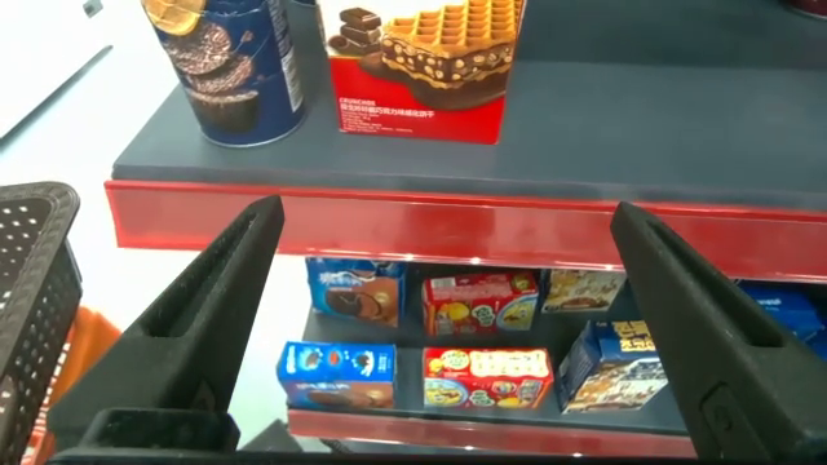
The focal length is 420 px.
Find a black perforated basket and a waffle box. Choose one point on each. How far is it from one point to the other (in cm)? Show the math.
Black perforated basket: at (29, 297), depth ≈ 24.2 cm
Waffle box: at (419, 65), depth ≈ 21.2 cm
Offset across the image ≈ 25.8 cm
Depth offset = 24.2 − 21.2 = 3.0 cm
Straight-line distance = √(offset across the image² + depth offset²) = √(25.8² + 3.0²) = 26.0 cm
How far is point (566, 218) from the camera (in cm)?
22.2
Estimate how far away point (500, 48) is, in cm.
20.1
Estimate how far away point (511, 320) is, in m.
0.59
